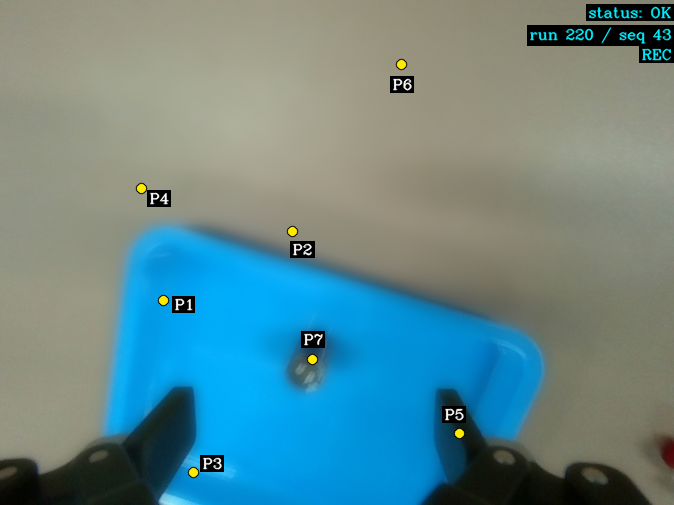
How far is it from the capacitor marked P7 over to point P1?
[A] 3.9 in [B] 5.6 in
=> [B]
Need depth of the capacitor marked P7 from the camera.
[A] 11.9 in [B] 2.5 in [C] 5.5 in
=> [A]
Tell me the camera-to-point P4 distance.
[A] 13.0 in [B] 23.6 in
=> [A]
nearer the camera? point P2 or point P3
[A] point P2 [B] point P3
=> [A]
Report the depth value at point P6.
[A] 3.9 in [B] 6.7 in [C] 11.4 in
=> [C]
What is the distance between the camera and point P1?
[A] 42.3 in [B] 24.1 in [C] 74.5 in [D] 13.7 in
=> [D]
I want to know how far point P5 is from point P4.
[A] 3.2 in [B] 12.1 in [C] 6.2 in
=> [B]
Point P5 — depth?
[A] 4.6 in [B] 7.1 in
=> [A]
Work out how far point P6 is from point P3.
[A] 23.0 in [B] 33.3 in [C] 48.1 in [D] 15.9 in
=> [D]
